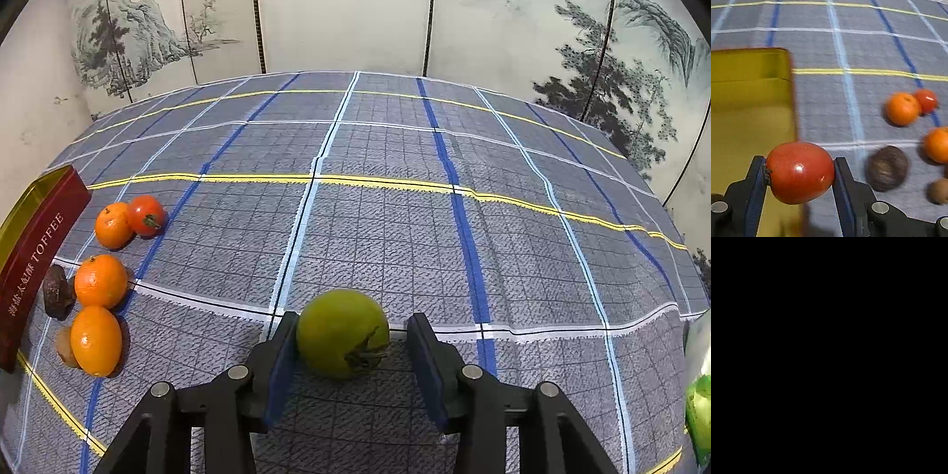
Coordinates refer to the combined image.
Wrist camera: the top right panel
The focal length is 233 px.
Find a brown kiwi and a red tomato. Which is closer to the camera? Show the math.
Brown kiwi: at (942, 191), depth ≈ 17.0 cm
Red tomato: at (799, 172), depth ≈ 10.3 cm
Compare the depths: 10.3 < 17.0
Answer: red tomato
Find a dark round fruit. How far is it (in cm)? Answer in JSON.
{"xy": [886, 168], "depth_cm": 18.4}
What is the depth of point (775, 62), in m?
0.265
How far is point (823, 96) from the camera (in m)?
0.272
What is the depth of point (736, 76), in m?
0.279
